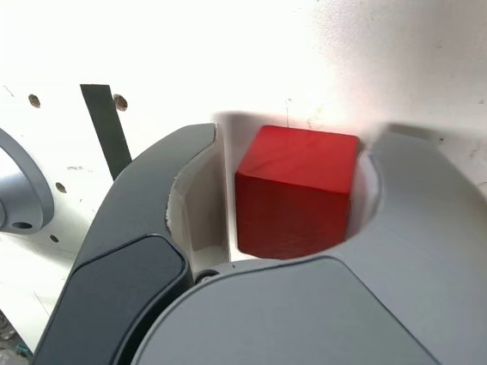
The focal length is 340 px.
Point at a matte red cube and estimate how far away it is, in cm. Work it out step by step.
Location: (295, 172)
Edge pixels: (235, 188), (349, 201)
Span in pixels = √((349 − 235)² + (201 − 188)²) = 115 px
Actual span ≈ 3.8 cm
Depth = focal length × actual span ÷ span in pixels = 340 × 3.8 ÷ 115 = 11.2 cm
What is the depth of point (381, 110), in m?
0.13
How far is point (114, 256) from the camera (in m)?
0.07
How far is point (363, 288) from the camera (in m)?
0.06
